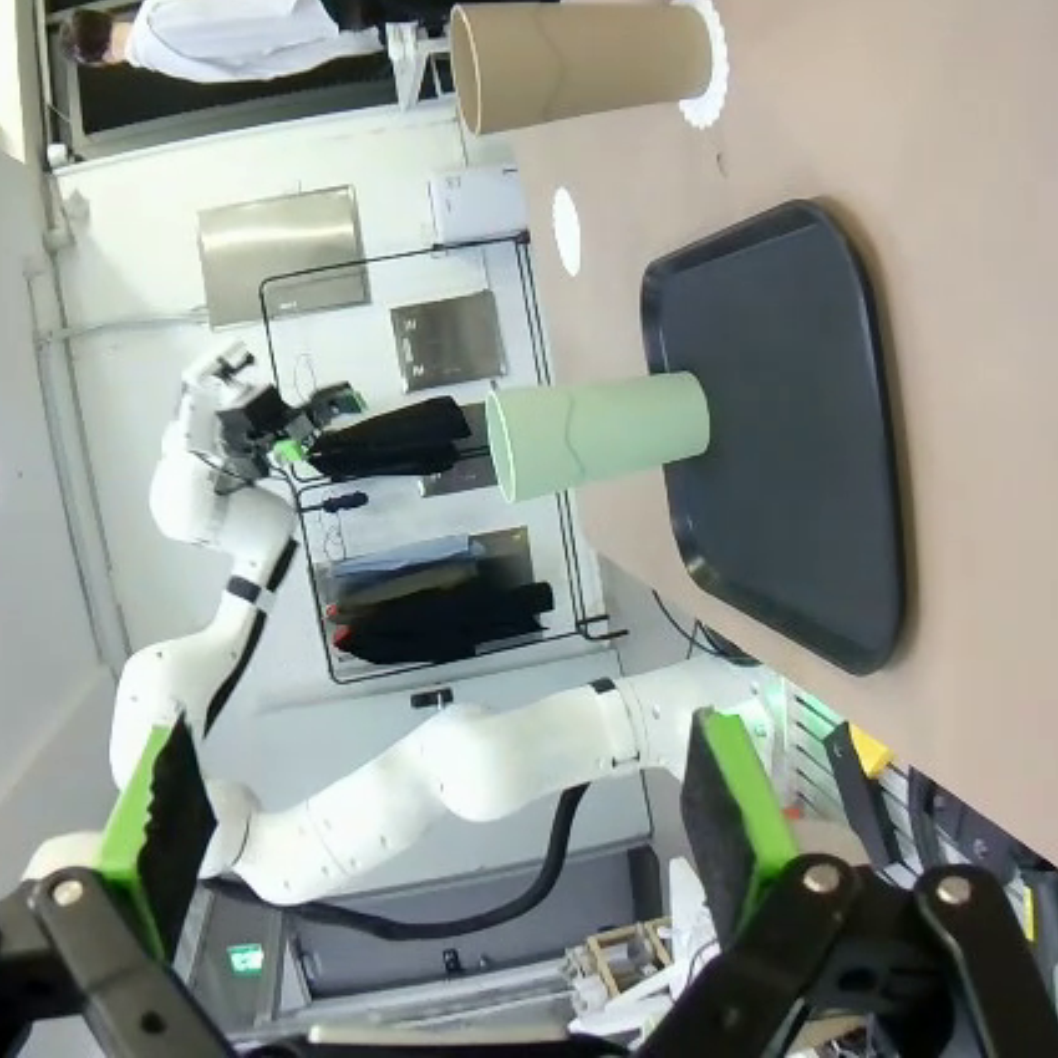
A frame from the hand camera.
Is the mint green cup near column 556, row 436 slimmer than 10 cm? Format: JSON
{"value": true}
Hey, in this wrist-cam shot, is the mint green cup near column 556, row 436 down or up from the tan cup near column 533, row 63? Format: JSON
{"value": "down"}
